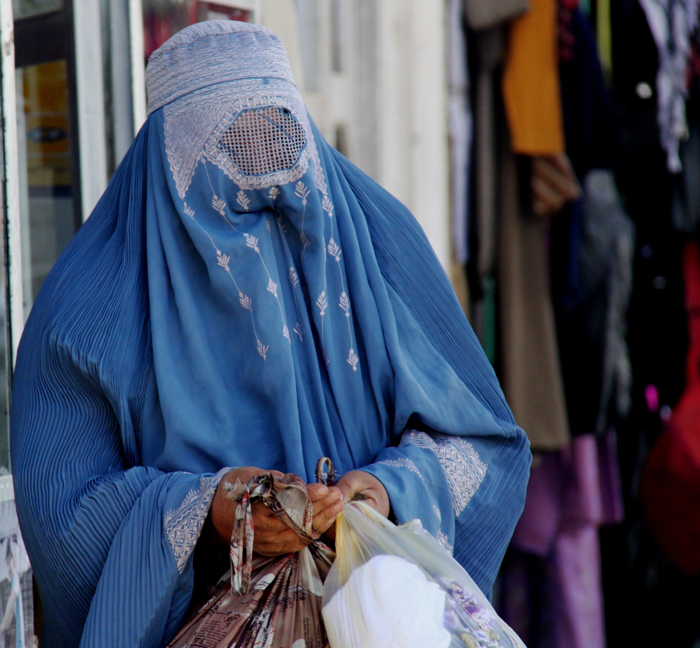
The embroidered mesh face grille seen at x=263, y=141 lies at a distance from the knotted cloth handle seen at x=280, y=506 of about 49cm.
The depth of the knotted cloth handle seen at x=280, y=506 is 136cm.
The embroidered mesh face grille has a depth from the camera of 155cm.
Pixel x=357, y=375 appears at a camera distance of 160cm.
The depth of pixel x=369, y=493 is 145cm.
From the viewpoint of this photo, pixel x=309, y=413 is 157cm away.
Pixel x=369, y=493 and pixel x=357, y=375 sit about 20cm from each other.
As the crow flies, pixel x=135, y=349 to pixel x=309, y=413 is 25cm.
